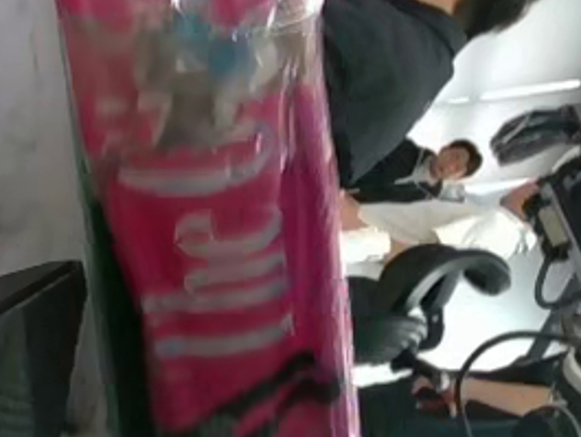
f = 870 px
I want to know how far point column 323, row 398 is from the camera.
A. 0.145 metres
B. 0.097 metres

B.

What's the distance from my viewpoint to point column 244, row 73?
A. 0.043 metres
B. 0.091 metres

B.

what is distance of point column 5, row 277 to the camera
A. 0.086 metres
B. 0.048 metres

A.

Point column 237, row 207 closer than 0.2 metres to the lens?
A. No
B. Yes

B.

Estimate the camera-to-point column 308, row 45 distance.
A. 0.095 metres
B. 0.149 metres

A.

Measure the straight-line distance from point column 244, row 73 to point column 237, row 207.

0.014 metres

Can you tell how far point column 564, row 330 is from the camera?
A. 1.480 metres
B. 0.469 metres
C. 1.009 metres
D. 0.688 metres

B.

